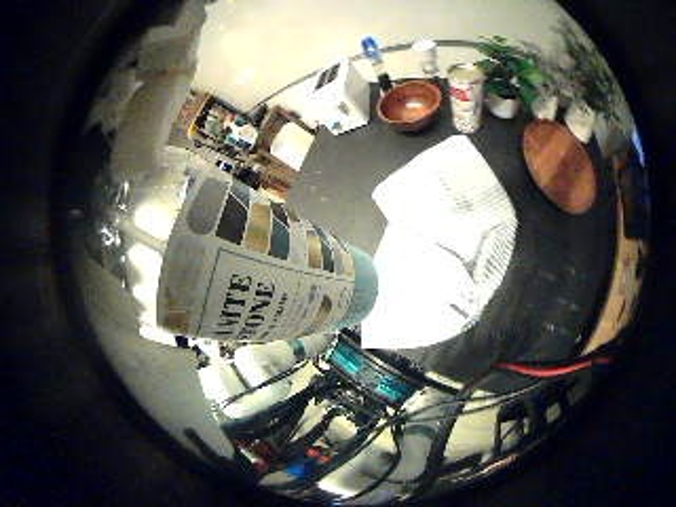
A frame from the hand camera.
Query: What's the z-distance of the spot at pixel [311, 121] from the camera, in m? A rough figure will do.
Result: Estimated at 1.25 meters.
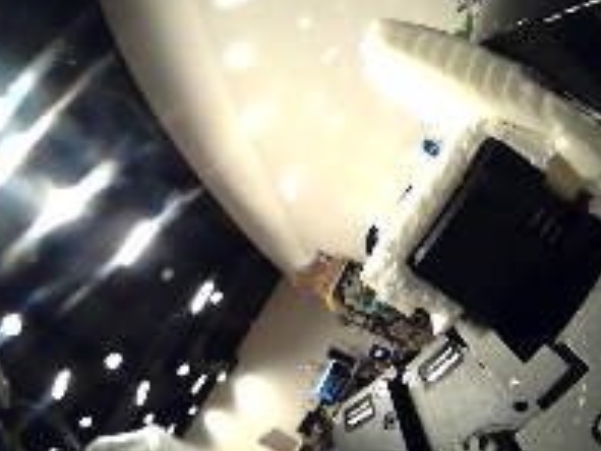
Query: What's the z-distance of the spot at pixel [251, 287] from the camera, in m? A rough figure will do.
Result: Estimated at 6.04 meters.
